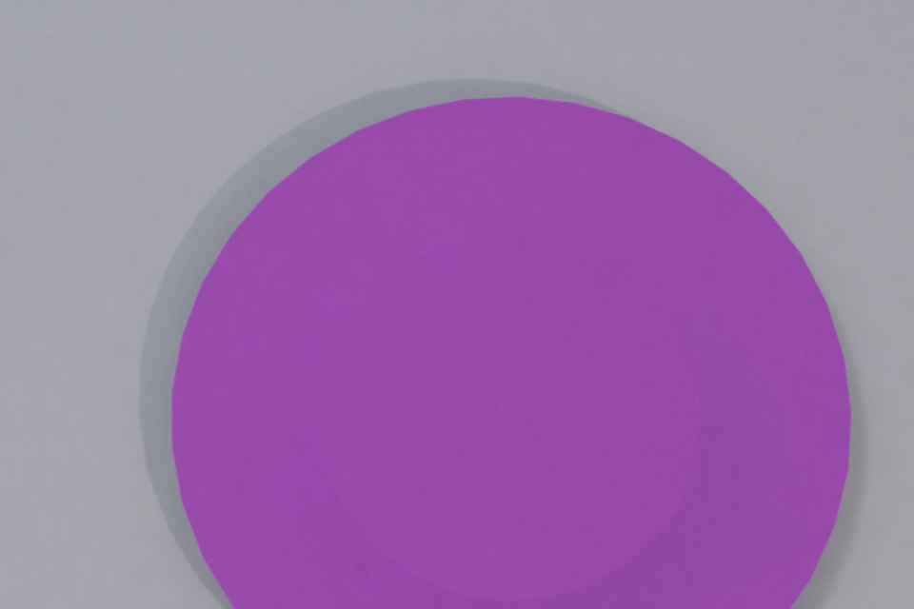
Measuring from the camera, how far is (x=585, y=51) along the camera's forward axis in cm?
64.2

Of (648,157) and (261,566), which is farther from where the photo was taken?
(648,157)

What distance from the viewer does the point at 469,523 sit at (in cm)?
58.1

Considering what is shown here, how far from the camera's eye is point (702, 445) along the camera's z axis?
1.933 ft

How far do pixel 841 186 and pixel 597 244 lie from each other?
8.5 centimetres

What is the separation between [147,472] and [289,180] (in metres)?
0.104

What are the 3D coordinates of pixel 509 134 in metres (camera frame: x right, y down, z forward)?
(0.017, -0.055, 0.618)

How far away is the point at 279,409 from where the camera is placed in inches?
23.21

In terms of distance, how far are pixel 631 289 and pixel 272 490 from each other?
0.431ft

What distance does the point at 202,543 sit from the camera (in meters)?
0.569

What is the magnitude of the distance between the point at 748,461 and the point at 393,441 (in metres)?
0.110

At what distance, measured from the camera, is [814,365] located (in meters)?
0.589

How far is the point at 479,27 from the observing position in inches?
25.43

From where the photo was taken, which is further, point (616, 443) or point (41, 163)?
point (41, 163)

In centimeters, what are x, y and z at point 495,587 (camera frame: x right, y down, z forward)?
(1.2, 8.6, 57.4)

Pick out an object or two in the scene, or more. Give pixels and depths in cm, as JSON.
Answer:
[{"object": "plate", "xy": [510, 377], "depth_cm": 59.8}]

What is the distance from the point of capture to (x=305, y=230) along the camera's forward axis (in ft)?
1.991
